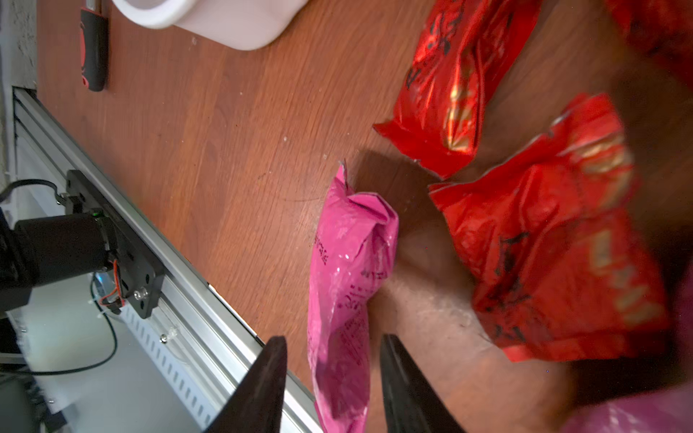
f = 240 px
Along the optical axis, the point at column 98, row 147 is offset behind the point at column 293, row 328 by 9.7 cm.
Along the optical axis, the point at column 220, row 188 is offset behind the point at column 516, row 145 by 9.0 cm.
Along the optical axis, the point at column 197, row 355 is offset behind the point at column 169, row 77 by 3.6 cm.
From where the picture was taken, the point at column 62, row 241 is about 23.2 cm away.
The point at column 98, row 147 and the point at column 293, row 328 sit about 29.8 cm from each other.
